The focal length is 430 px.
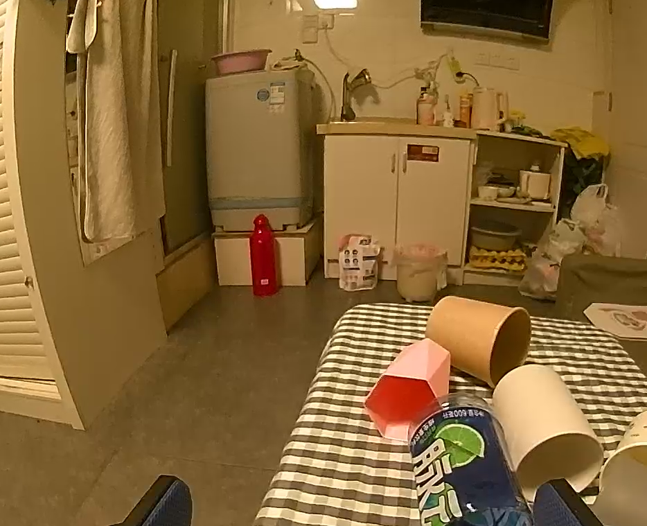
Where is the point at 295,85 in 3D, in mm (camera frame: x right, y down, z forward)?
(-142, -841, 1884)

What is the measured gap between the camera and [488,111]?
2.004 meters

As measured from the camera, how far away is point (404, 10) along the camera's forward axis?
84.17 inches

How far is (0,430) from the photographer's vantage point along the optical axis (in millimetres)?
1049

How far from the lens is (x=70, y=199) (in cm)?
108.7

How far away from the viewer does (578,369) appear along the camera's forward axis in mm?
428

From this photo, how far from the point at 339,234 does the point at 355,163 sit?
374 millimetres

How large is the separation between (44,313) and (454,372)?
105.2 cm

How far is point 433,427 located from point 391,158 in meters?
1.875

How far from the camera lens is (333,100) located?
234.8 cm

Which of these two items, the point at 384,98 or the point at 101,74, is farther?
the point at 384,98

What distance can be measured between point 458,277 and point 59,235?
5.880 ft

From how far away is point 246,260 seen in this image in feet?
7.017

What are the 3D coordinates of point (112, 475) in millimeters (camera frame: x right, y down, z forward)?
(-566, 511, 910)

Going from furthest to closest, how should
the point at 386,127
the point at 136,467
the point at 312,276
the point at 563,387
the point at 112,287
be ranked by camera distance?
the point at 312,276
the point at 386,127
the point at 112,287
the point at 136,467
the point at 563,387

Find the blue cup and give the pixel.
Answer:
[471,483]

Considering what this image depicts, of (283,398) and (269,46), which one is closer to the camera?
(283,398)

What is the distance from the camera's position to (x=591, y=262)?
1.103 meters
